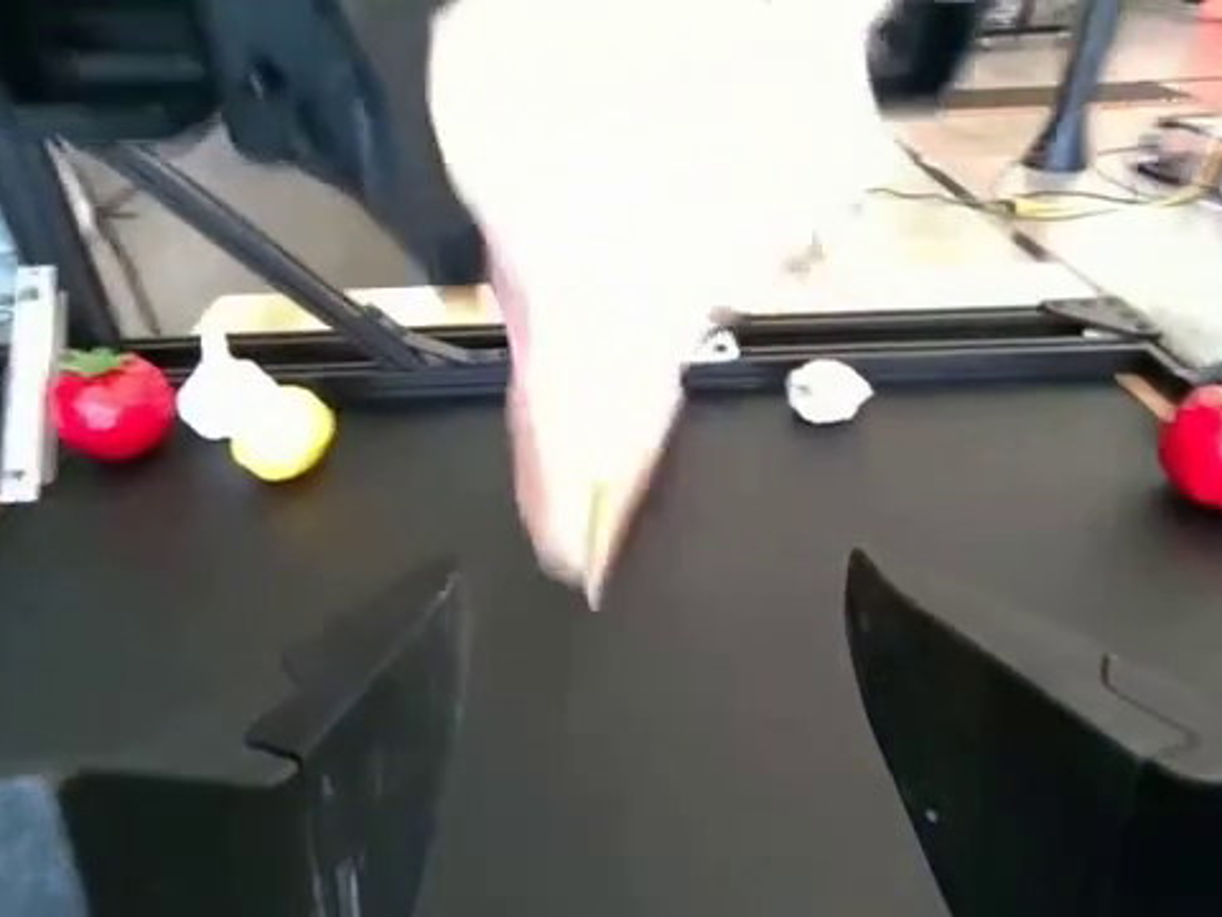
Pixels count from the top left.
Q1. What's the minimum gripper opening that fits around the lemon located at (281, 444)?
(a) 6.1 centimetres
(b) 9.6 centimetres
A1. a

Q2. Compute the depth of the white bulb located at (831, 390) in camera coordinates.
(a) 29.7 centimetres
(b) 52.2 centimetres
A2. b

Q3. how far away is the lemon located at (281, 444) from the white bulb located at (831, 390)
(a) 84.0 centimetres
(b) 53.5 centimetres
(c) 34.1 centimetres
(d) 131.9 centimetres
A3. c

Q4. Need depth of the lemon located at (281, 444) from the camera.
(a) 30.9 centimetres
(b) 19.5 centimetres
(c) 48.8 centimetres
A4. c

